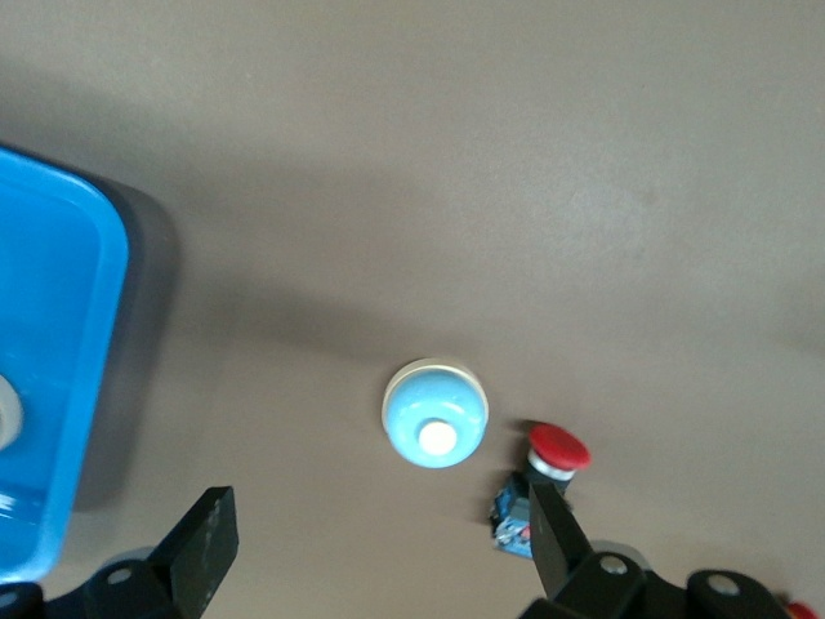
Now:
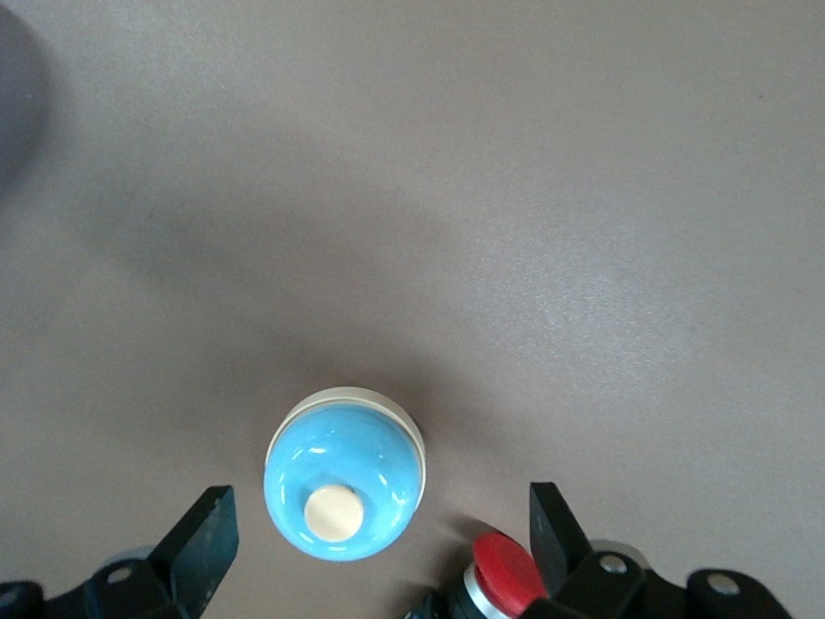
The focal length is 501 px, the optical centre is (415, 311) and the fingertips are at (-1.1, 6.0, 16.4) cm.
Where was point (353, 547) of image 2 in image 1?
[455, 455]
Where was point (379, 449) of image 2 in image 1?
[452, 393]
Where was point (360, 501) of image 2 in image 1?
[450, 426]
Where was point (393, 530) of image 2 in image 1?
[476, 439]
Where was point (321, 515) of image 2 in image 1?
[430, 441]
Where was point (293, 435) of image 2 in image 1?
[397, 400]
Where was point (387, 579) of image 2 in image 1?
[480, 471]
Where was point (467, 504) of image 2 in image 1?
[519, 412]
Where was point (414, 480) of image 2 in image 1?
[480, 406]
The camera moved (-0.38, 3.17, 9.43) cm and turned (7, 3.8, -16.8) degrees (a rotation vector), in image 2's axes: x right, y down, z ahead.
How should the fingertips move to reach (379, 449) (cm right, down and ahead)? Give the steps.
Match in image 1: (452, 393)
Lens distortion: small, but the parallax is too slight for a reliable depth
Estimated depth ~ 17.4 cm
Right of the camera = (x - centre x) * depth / focal length = (379 - 415) * 17.4 / 501 = -1.3 cm
Down from the camera = (y - centre y) * depth / focal length = (449 - 311) * 17.4 / 501 = 4.8 cm
Offset = (right, down, depth) - fingertips = (-1.3, 4.8, 17.4) - (-1.1, 6.0, 16.4) = (-0.2, -1.2, 1.0) cm
Between the fingers? maybe
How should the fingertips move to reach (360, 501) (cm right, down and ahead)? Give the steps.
Match in image 1: (450, 426)
Lens distortion: small, but the parallax is too slight for a reliable depth
Estimated depth ~ 16.6 cm
Right of the camera = (x - centre x) * depth / focal length = (360 - 415) * 16.6 / 501 = -1.8 cm
Down from the camera = (y - centre y) * depth / focal length = (501 - 311) * 16.6 / 501 = 6.3 cm
Offset = (right, down, depth) - fingertips = (-1.8, 6.3, 16.6) - (-1.1, 6.0, 16.4) = (-0.7, 0.3, 0.2) cm
Between the fingers? yes
